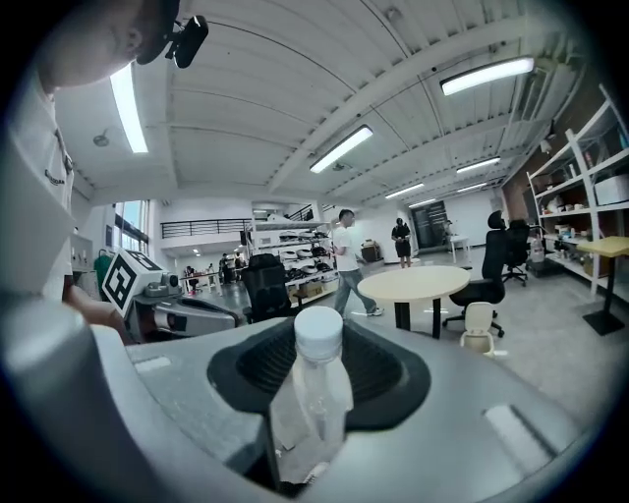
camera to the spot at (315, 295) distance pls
The z-distance from the camera to the spot at (315, 295) is 3.06 m.
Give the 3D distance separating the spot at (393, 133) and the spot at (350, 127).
Measured point to point, the spot at (393, 133) and the spot at (350, 127) are 0.80 m apart.
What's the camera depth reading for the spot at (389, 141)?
Measured from the camera, the spot at (389, 141) is 2.16 m away.
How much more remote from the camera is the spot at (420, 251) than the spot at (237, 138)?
The camera's distance to the spot at (420, 251) is greater than its distance to the spot at (237, 138) by 4.17 m.
